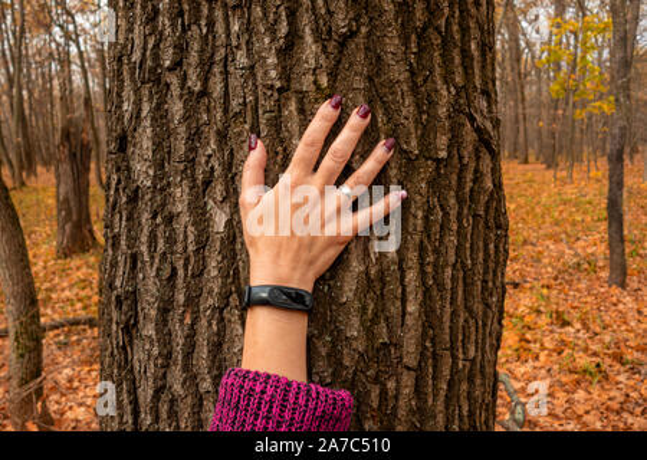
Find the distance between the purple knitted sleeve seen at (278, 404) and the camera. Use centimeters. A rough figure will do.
about 44 cm
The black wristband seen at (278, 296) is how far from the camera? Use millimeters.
about 465 mm
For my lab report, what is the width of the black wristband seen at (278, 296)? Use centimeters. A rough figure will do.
about 2 cm
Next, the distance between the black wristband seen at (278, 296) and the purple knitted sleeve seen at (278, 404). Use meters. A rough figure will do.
about 0.09 m
